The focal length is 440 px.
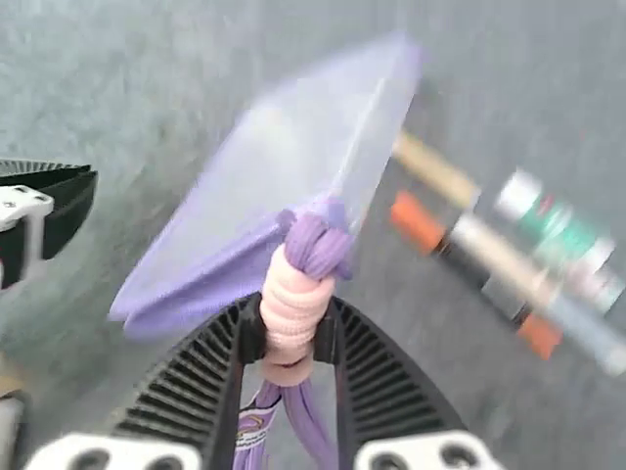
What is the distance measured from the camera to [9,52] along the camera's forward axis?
350 mm

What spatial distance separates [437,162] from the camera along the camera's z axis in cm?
32.2

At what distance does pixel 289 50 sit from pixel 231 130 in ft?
0.270

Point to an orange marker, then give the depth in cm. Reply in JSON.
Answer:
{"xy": [460, 258], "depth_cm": 30.2}

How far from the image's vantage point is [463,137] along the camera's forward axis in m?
0.328

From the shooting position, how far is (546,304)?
293 millimetres

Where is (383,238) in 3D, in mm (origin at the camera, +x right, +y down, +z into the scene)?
(43, 2, 306)

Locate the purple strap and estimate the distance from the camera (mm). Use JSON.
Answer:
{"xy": [262, 420], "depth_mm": 135}

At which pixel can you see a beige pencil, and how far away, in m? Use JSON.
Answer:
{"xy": [431, 165], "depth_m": 0.321}

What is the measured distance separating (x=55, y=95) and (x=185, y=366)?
32.6 centimetres

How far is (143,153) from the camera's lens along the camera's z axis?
323mm

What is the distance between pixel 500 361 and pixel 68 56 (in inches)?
15.31

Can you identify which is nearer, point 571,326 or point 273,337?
point 273,337

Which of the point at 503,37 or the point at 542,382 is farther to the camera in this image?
the point at 503,37

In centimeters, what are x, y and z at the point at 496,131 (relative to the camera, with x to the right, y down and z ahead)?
(13.0, -7.7, 32.9)

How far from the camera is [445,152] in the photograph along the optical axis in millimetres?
325

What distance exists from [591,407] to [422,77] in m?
0.255

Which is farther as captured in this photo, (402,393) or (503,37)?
(503,37)

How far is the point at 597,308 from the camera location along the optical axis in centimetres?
29.3

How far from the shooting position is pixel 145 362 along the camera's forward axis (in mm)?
278
